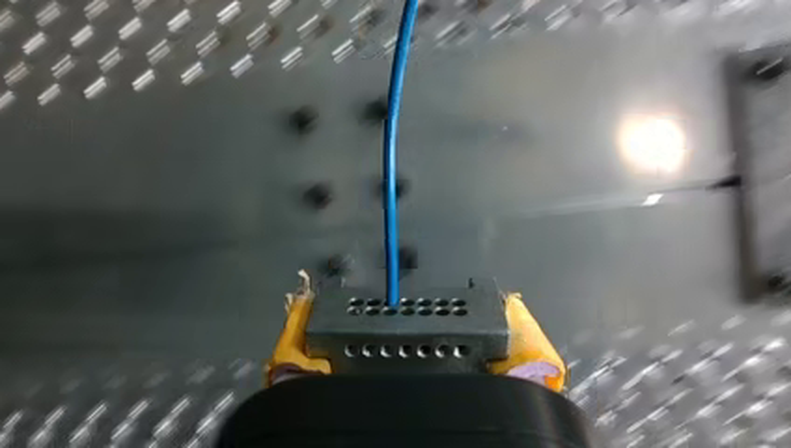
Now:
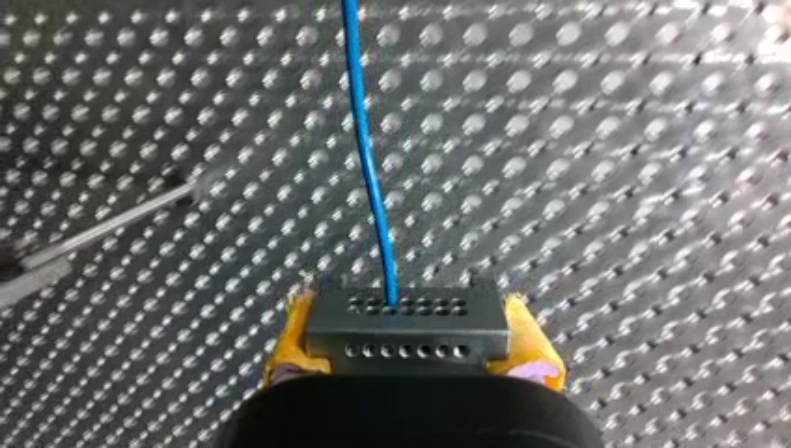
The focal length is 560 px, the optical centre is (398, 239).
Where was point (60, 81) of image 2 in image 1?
out of view
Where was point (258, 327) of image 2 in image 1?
out of view
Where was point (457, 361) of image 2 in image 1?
moved
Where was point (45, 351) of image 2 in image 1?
out of view
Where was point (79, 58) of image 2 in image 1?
out of view
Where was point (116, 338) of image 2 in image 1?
out of view
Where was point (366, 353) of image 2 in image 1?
moved
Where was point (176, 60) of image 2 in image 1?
out of view
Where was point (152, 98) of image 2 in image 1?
out of view
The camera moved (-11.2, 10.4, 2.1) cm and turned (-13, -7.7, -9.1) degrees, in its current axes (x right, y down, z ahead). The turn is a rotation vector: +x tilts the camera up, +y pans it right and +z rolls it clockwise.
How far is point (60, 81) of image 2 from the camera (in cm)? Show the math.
Same point in image 1: out of view, so can't triangulate
Depth: about 31.1 cm
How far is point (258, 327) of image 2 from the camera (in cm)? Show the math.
Same point in image 1: out of view, so can't triangulate
Depth: about 34.3 cm
